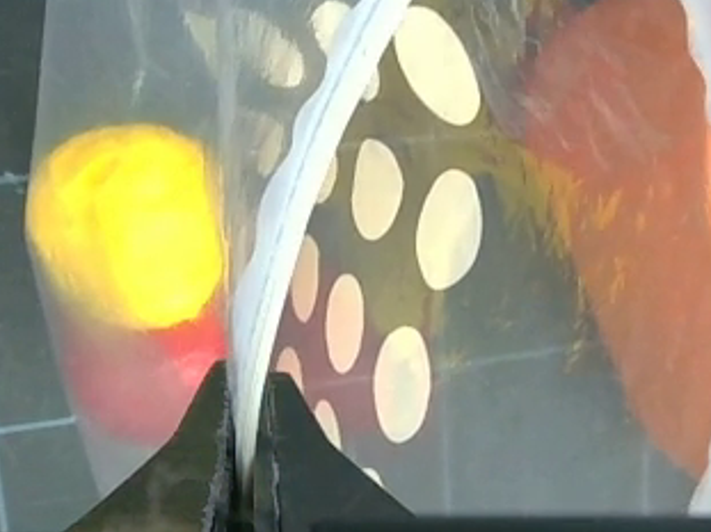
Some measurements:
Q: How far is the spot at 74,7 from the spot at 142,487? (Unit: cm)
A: 30.3 centimetres
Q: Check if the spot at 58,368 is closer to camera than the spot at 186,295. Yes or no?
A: no
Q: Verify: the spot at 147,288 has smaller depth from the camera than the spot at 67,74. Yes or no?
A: yes
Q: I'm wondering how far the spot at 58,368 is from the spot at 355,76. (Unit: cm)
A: 33.8 centimetres
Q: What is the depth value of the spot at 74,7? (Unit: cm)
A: 35.1 centimetres
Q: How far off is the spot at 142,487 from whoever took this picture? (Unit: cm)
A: 9.1 centimetres
